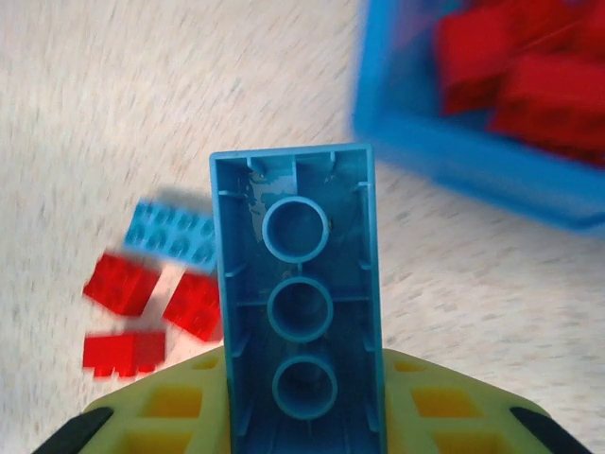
The point at <400, 152> and the long held blue brick at <298, 312>: which is further from the camera?
The point at <400, 152>.
Calculate the distance from the point at <400, 152> to the long held blue brick at <298, 312>. In cm, please.
10.5 cm.
What depth would a depth sensor at the camera report for the point at <546, 197> in cm?
14.9 cm.
Nearer to camera: the point at <170, 169>, or the point at <536, 347>?
The point at <536, 347>.
What's the camera's distance to the point at <124, 94> in cm?
27.5 cm.
What distance is there between the point at <536, 347> and the point at <170, 169> in cm?
23.8 cm.
Give an estimate of the distance between the point at <96, 351> and the point at <124, 94>. In cm, please.
18.5 cm.
Distance of the point at <535, 300> from the lens in cm?
18.3 cm.
